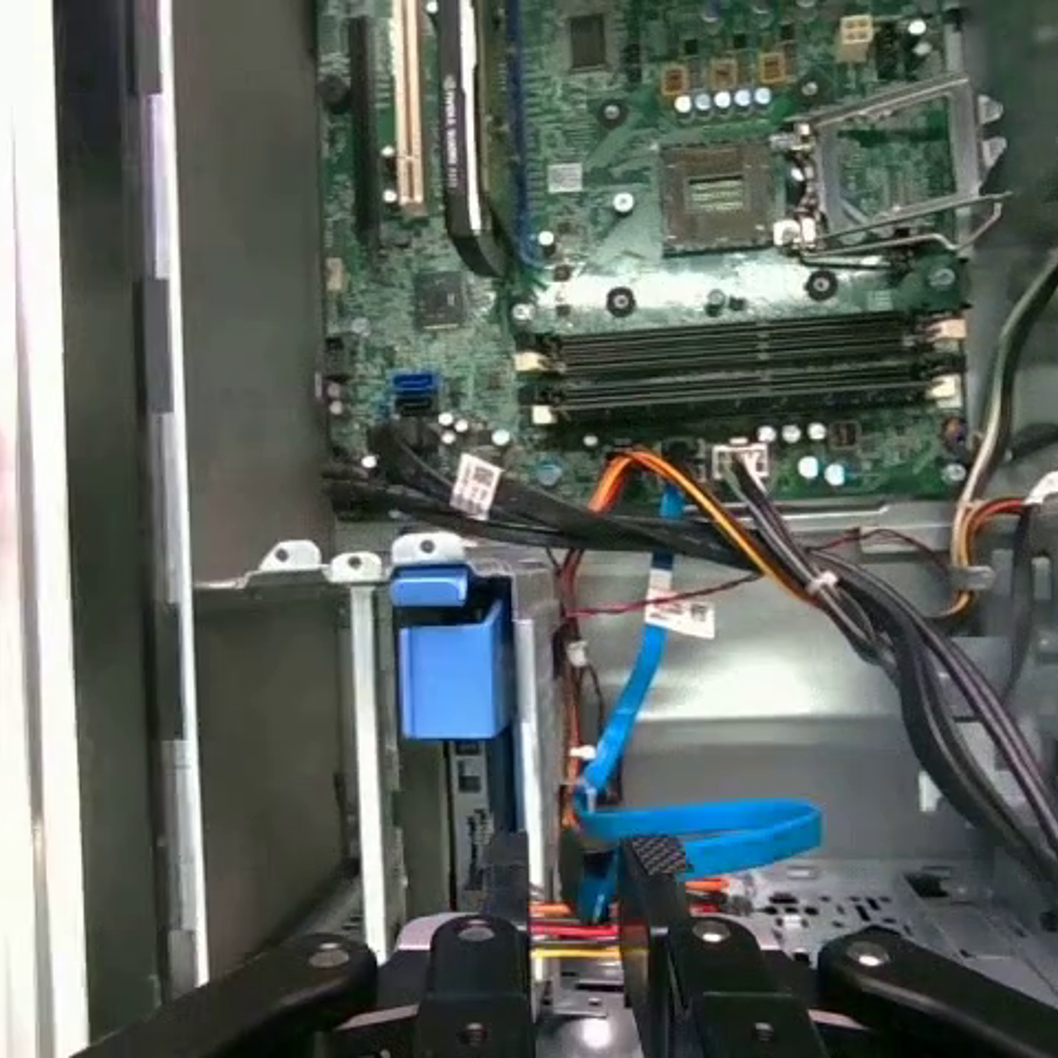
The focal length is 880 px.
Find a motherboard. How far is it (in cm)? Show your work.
Pixel: (675, 230)
Opposite edges: (325, 251), (966, 251)
Span in the image = 966 - 325 = 641 px
Actual span ≈ 24.9 cm
Distance = focal length × actual span / span in the image = 880 × 24.9 / 641 = 34.2 cm
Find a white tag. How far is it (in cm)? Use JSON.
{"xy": [474, 486], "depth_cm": 27.6}
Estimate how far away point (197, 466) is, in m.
0.236
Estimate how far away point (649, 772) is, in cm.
35.3
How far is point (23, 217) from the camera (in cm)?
40.4
